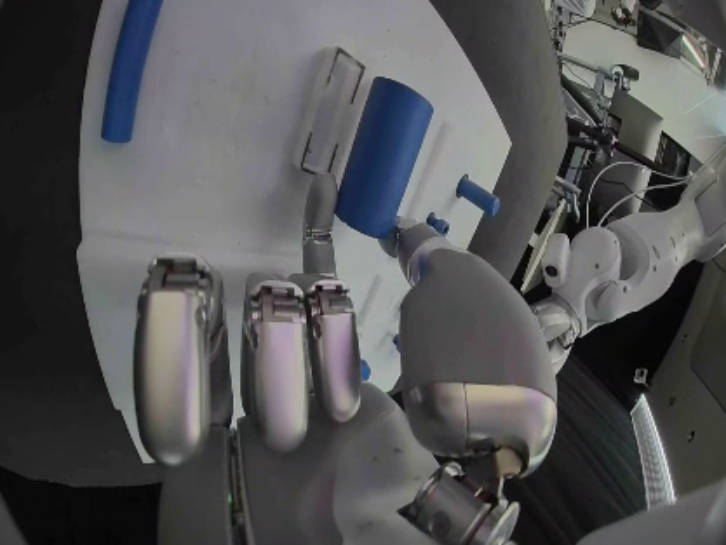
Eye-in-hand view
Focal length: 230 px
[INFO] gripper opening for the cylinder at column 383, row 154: 0.031 metres
